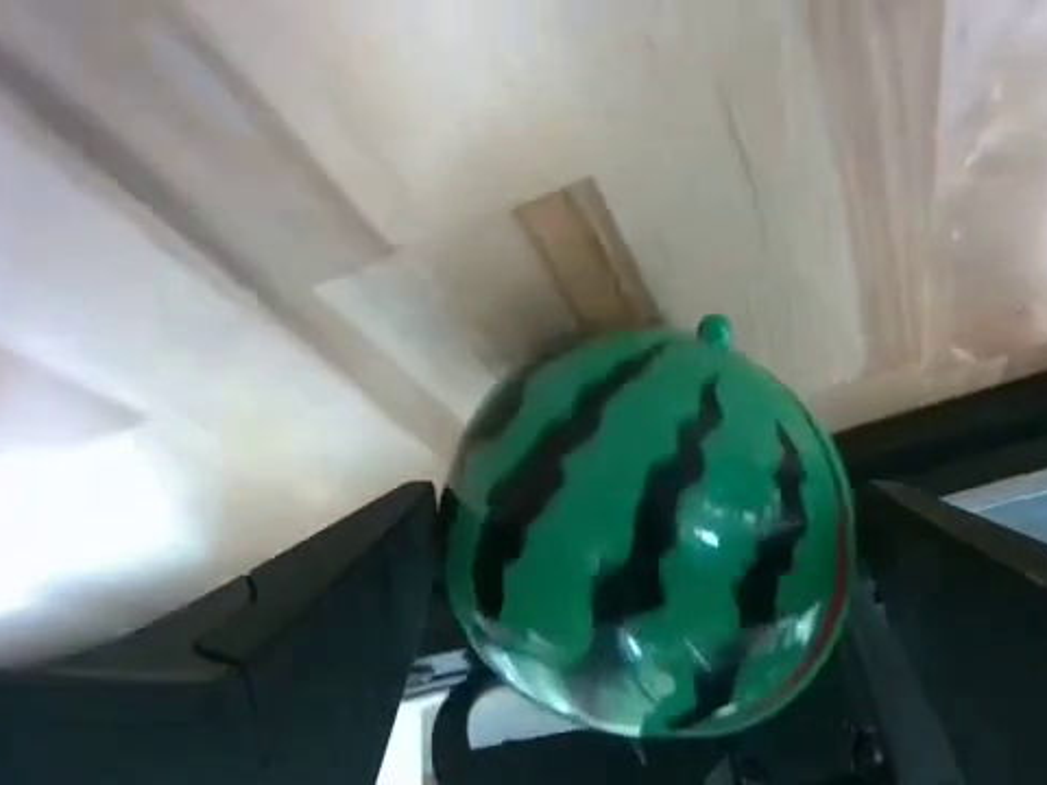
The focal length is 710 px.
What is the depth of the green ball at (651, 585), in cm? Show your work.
Real span ≈ 5.3 cm
Endpoints: (632, 332), (663, 736)
Apparent span = √((663 - 632)² + (736 - 332)²) = 405 px
Distance from the camera = focal length × real span / apparent span = 710 × 5.3 / 405 = 9.3 cm
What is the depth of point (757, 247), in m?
0.107
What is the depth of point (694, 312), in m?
0.119
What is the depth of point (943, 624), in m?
0.088
